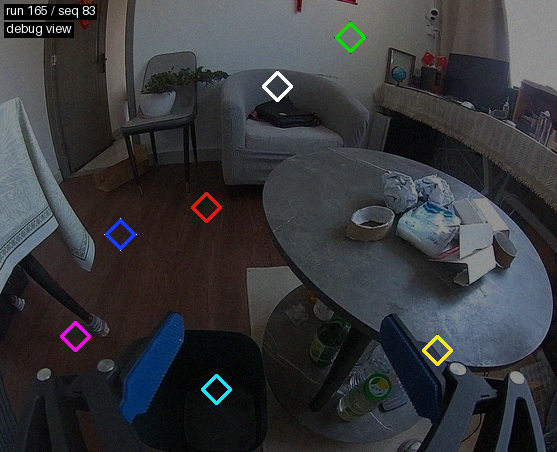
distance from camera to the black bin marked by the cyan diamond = 0.52 m
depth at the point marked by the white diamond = 1.39 m
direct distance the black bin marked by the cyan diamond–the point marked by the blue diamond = 0.87 m
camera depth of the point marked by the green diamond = 1.30 m
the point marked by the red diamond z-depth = 1.23 m
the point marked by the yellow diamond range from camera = 0.14 m
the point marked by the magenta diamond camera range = 0.57 m
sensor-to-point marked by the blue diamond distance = 1.02 m
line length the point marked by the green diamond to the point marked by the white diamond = 0.67 m
